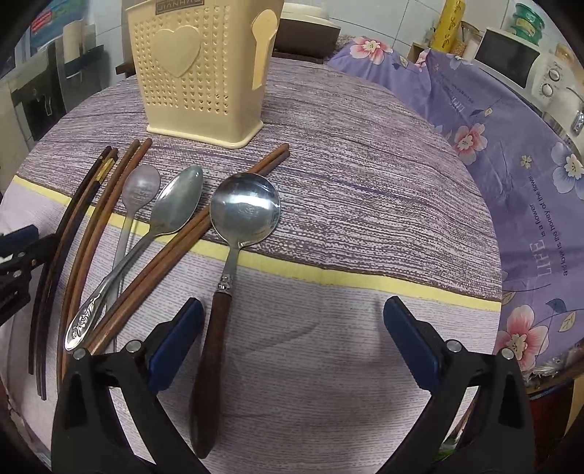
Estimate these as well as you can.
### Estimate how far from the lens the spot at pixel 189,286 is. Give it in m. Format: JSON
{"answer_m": 0.120}

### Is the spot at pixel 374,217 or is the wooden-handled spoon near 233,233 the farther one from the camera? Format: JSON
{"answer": "spot at pixel 374,217"}

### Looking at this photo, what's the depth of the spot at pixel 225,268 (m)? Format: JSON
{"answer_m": 0.128}

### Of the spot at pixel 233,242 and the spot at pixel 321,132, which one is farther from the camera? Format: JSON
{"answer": "spot at pixel 321,132"}

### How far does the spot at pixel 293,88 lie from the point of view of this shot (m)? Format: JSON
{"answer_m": 0.313}

